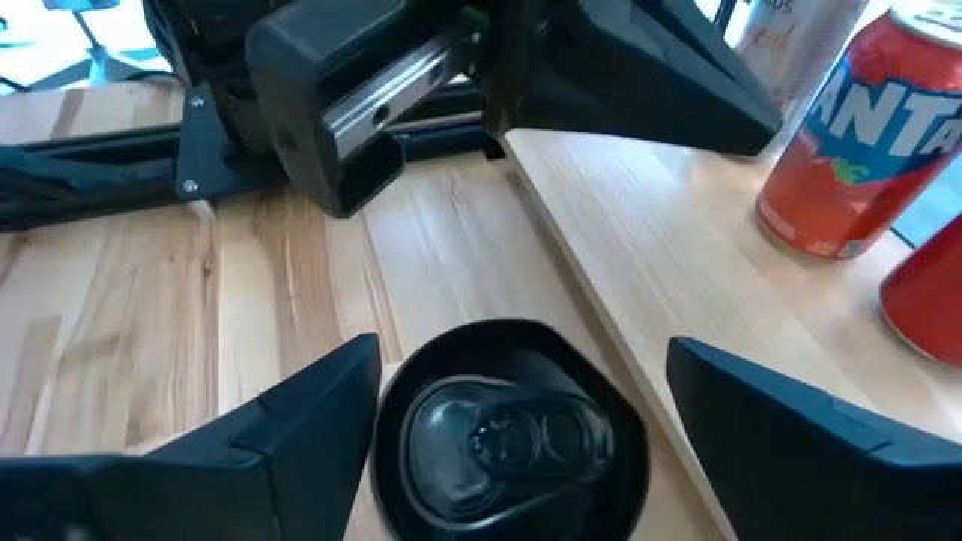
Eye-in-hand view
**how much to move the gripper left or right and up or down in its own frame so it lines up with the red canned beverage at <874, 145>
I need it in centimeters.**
16 centimeters to the right, 3 centimeters up

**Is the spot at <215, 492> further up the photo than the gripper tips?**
no

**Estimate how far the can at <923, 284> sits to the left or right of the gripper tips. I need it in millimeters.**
193 millimeters to the right

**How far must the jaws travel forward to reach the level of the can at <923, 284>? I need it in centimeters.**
11 centimeters

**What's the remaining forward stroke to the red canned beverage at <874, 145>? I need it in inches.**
5 inches

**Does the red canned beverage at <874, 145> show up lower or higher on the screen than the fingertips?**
higher

